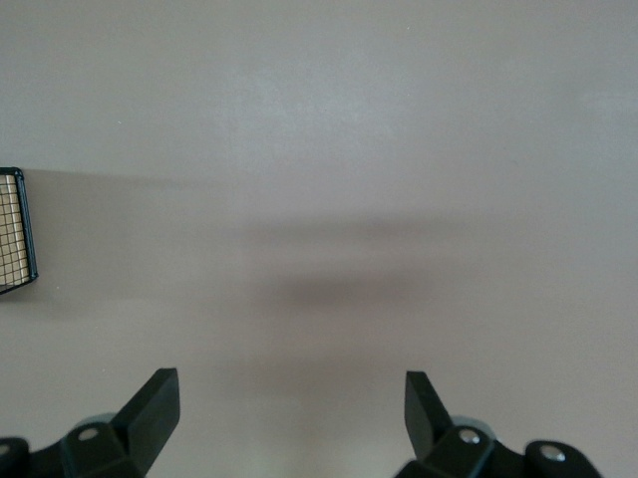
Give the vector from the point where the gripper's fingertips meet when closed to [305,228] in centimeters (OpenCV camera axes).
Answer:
(-1.1, -7.6, 36.6)

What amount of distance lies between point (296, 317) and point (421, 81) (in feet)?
1.18

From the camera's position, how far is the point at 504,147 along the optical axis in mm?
508

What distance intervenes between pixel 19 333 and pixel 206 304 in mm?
283

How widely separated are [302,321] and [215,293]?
0.13 metres

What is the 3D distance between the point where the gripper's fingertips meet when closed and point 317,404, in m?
0.46

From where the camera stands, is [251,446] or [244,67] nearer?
[244,67]

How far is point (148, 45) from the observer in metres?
0.48

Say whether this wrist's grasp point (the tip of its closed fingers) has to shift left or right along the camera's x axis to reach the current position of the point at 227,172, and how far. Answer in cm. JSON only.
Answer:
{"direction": "left", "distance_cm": 11.5}

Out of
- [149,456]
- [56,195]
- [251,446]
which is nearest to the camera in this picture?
[149,456]

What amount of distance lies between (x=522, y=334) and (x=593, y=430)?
8.03 inches

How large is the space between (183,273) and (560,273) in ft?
1.75

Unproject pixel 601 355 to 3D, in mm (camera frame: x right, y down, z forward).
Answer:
(415, 170, 566)

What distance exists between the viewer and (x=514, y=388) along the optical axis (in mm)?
576

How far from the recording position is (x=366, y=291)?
0.55 metres

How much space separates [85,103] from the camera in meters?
0.50

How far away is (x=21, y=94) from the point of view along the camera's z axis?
497 millimetres

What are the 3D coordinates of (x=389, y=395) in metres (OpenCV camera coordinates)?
(0.102, 0.234, 0.579)

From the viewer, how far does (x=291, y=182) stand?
1.700 feet

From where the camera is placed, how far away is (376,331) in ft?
1.83

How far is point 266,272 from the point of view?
54.2cm

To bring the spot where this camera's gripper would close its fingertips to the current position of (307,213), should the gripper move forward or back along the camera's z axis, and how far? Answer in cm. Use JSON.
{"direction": "forward", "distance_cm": 36.2}

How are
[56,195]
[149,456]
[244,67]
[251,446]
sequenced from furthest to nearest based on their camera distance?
[251,446] > [56,195] > [244,67] > [149,456]

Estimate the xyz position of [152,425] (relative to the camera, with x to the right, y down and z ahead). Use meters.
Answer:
(-0.056, 0.061, 0.127)

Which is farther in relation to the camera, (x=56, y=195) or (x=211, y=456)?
(x=211, y=456)

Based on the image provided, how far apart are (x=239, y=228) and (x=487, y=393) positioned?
44.3 centimetres

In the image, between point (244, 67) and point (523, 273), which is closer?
point (244, 67)
